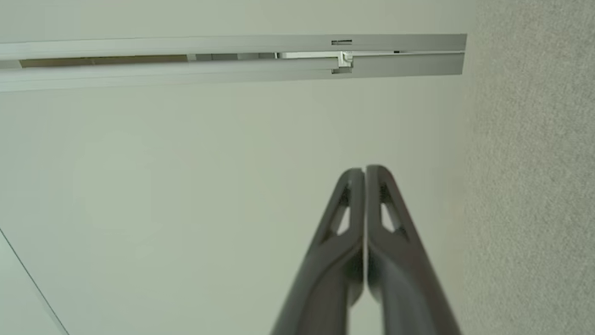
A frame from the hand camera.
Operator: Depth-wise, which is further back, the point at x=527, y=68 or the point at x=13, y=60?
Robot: the point at x=13, y=60
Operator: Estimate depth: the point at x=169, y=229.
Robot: roughly 93.1 centimeters
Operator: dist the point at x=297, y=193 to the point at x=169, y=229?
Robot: roughly 28.4 centimeters
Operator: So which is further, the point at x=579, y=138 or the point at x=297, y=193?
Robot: the point at x=297, y=193
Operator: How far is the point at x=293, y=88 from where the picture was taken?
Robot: roughly 75.1 centimeters
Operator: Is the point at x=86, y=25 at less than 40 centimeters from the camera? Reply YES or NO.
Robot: NO
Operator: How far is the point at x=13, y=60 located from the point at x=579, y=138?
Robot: roughly 85.7 centimeters
